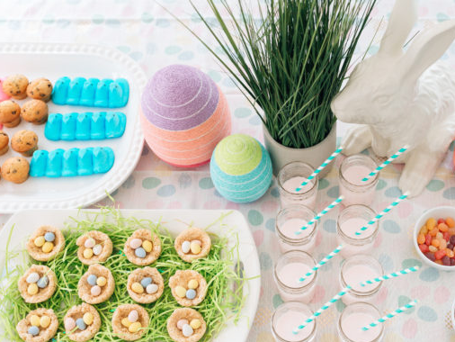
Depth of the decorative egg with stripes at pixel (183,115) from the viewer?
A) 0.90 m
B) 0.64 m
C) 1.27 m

A

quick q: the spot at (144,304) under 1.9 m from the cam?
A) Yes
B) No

A

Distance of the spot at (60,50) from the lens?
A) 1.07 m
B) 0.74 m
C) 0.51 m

A

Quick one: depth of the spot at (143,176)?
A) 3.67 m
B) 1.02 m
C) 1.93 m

B

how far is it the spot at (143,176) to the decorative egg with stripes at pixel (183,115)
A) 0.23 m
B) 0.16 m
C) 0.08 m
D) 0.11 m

B

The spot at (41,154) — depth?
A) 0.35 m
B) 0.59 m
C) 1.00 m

C

